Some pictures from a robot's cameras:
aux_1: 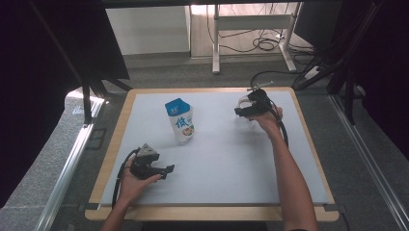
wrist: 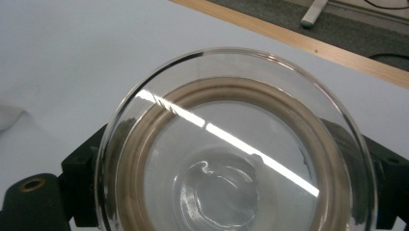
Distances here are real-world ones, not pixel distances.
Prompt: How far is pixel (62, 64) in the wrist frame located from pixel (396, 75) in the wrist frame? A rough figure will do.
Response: 15 inches

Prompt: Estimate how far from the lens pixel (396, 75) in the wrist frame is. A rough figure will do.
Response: 9 inches

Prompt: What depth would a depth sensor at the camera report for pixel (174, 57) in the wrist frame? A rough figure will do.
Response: 10 inches

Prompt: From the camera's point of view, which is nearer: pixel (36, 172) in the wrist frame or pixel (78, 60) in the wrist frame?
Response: Pixel (36, 172) in the wrist frame

